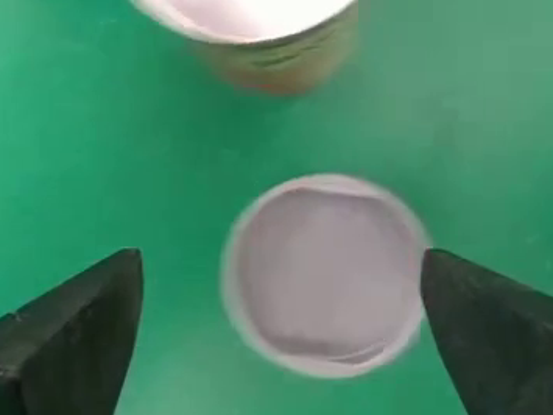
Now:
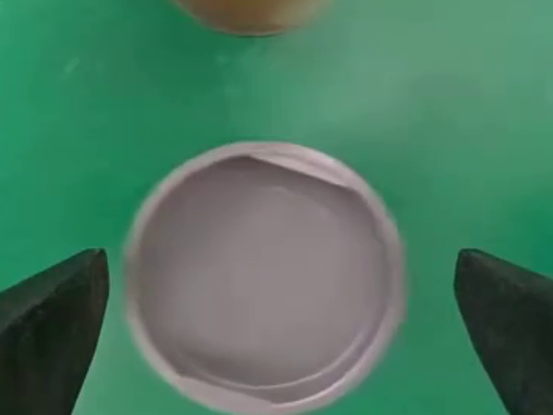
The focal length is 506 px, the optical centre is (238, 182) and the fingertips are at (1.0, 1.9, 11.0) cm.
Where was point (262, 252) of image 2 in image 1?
[321, 254]
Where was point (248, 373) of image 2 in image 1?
[331, 349]
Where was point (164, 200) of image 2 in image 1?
[247, 229]
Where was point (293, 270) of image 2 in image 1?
[347, 263]
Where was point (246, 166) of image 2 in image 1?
[301, 195]
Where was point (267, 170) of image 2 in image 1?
[316, 196]
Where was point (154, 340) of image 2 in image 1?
[263, 333]
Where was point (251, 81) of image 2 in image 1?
[295, 130]
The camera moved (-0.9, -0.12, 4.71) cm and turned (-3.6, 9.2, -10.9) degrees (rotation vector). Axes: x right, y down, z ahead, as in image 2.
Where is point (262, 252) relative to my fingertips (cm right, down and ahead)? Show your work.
In image 1: (321, 254)
Lens distortion: small
With the camera's turn undone = (321, 254) rotated by (3.6, -9.2, 10.9) degrees = (227, 228)
Disparity in x = 227 − 262 = -35 px
Pixels from centre = 227 − 238 = -11 px
Depth = (focal length × move right − pixels from centre × move ahead) / disparity = (506 × (-0.9) − (-11) × 4.71) / (-35) = (-455.4 − (-51.81)) / (-35) = -403.59 / (-35) = 11.5 cm
Right of the camera = (x − centre x) × depth / focal length = (262 − 238) × 11.5 / 506 = 0.5 cm
Down from the camera = (y − centre y) × depth / focal length = (252 − 182) × 11.5 / 506 = 1.6 cm
From the fingertips = (right, down, depth) − fingertips = (0.5, 1.6, 11.5) − (1.0, 1.9, 11.0) = (-0.5, -0.3, 0.5) cm
Between the fingers? maybe
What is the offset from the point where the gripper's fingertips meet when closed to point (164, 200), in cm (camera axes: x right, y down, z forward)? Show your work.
In image 1: (247, 229)
Lens distortion: small
With the camera's turn undone = (247, 229) rotated by (3.6, -9.2, 10.9) degrees = (160, 191)
Disparity in y = 191 − 200 = -9 px, too small to triangulate
Estimated depth ≈ 11.3 cm
Right of the camera = (x − centre x) × depth / focal length = (164 − 238) × 11.3 / 506 = -1.7 cm
Down from the camera = (y − centre y) × depth / focal length = (200 − 182) × 11.3 / 506 = 0.4 cm
From the fingertips = (right, down, depth) − fingertips = (-1.7, 0.4, 11.3) − (1.0, 1.9, 11.0) = (-2.7, -1.5, 0.3) cm
Between the fingers? maybe
